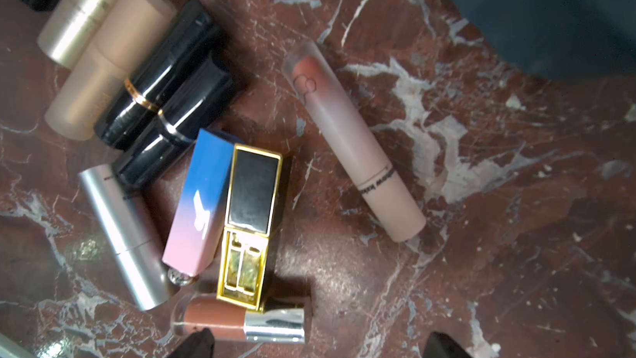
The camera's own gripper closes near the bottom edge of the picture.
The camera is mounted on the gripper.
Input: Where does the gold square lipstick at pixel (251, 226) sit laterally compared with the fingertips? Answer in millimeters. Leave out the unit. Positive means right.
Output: -32
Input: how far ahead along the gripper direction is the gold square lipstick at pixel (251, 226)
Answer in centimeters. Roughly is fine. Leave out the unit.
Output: 4
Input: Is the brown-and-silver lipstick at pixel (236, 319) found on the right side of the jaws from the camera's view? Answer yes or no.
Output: no
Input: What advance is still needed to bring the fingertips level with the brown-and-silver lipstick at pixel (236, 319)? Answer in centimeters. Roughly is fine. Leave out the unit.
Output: 3
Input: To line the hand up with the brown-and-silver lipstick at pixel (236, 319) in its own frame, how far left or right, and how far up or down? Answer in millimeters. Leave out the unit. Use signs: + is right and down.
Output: -43, 28
